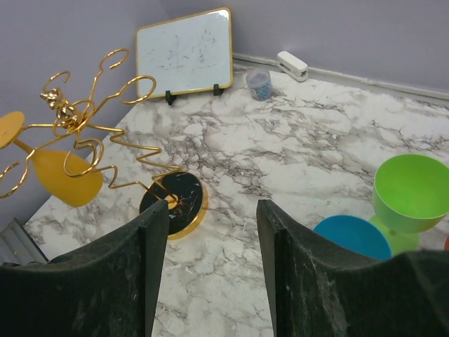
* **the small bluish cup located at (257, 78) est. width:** 5.5 cm.
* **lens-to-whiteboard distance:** 76.0 cm.
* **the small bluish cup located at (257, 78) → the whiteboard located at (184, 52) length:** 23.4 cm.
